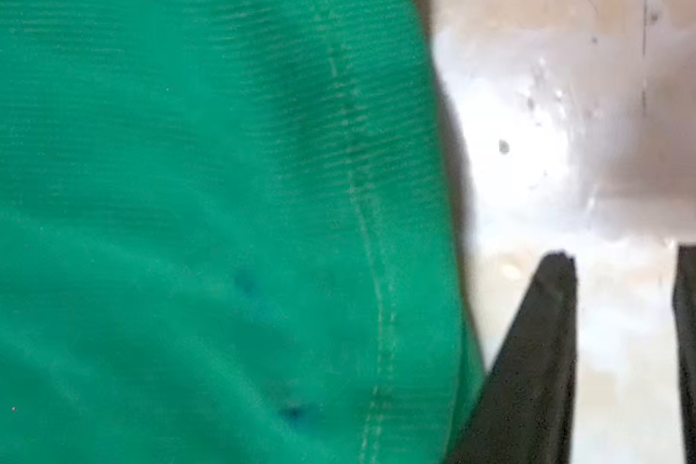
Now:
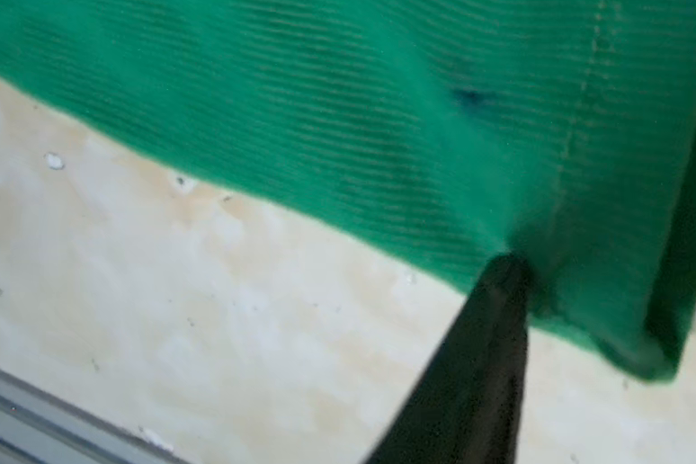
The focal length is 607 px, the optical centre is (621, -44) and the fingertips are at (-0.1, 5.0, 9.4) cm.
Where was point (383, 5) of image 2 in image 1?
[220, 349]
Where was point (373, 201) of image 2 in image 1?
out of view
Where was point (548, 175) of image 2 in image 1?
[355, 462]
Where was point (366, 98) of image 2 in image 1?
[212, 423]
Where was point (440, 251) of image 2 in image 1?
out of view
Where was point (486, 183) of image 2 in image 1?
out of view
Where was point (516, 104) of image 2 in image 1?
[328, 412]
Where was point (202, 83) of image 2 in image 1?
[66, 434]
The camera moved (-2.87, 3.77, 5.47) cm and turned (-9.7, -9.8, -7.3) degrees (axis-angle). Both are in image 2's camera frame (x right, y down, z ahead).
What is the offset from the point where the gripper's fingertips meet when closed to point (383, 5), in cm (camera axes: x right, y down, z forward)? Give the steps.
Match in image 1: (220, 349)
Lens distortion: small, but non-square pixels can throw off triangulation
Depth by eye ≈ 8.9 cm
Right of the camera = (x - centre x) × depth / focal length = (383 - 621) × 8.9 / 607 = -3.5 cm
Down from the camera = (y - centre y) × depth / focal length = (5 - (-44)) × 8.9 / 607 = 0.7 cm
From the fingertips = (right, down, depth) - fingertips = (-3.5, 0.7, 8.9) - (-0.1, 5.0, 9.4) = (-3.4, -4.3, -0.5) cm
Is that point where the fingertips would close? no
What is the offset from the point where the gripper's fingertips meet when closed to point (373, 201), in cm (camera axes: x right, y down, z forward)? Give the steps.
Match in image 1: out of view, so can't triangulate
Depth by eye ≈ 10.4 cm
Right of the camera ≈ -4.3 cm
Down from the camera ≈ 3.9 cm
From the fingertips = (right, down, depth) - fingertips = (-4.3, 3.9, 10.4) - (-0.1, 5.0, 9.4) = (-4.2, -1.1, 1.0) cm
Is that point where the fingertips would close? maybe
